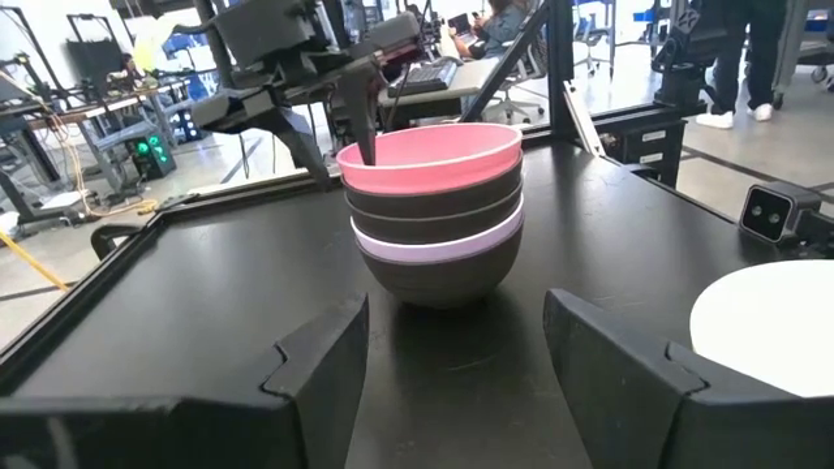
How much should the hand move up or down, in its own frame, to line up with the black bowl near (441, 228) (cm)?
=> down: 3.9 centimeters
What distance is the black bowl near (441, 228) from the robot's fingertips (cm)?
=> 18.9 centimeters
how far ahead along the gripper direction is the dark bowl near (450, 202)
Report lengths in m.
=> 0.185 meters
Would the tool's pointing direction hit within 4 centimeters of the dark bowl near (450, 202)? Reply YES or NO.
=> YES
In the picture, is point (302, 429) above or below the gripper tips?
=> below
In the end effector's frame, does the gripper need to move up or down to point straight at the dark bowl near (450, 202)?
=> down
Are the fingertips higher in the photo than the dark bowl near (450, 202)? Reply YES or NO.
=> NO
